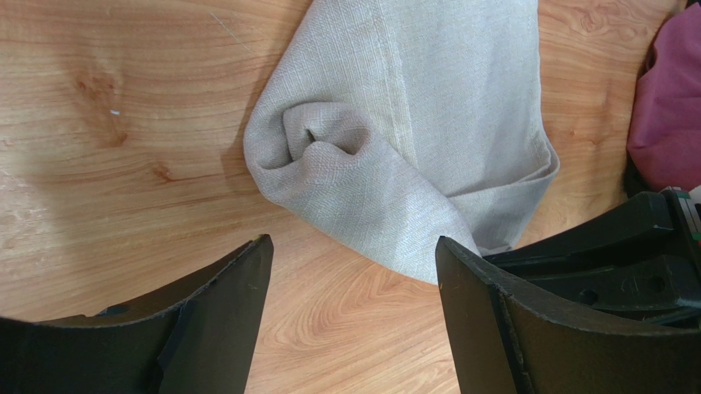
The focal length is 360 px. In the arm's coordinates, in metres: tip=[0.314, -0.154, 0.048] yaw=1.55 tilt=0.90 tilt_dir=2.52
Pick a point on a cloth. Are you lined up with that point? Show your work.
Cloth: at (427, 134)
Spot straight below the gripper: (327, 234)
Offset right in the image: about 0.082 m
Offset up in the image: about 0.047 m
Image right, in the arm's axes = (cos(yaw), sin(yaw)) = (cos(1.55), sin(1.55)) = (0.021, 1.000)
Image up, in the arm's axes = (-sin(yaw), cos(yaw)) = (-1.000, 0.021)
Move = offset right * image right + offset up * image up = 0.082 * (0.021, 1.000) + 0.047 * (-1.000, 0.021) = (-0.045, 0.083) m
Goal = tip + move = (0.314, -0.154) + (-0.045, 0.083) = (0.269, -0.071) m
Length of the move = sqrt((-0.045)^2 + 0.083^2) = 0.094 m
Lined up (within 0.02 m)? 0.094 >= 0.02, so no
